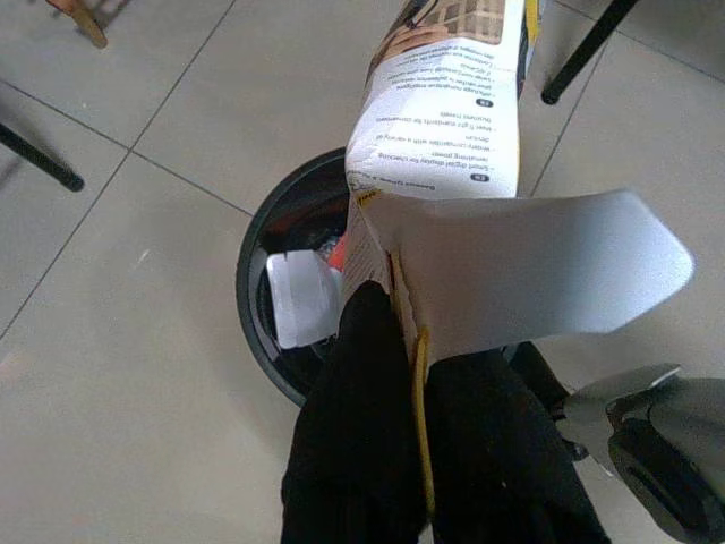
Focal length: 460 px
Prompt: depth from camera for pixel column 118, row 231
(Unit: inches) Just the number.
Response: 26

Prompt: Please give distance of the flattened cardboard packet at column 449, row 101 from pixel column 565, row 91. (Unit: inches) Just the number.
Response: 27

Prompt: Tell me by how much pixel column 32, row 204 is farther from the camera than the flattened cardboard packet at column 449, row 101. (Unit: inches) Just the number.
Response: 20

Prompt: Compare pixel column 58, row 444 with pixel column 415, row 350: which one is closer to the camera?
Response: pixel column 415, row 350

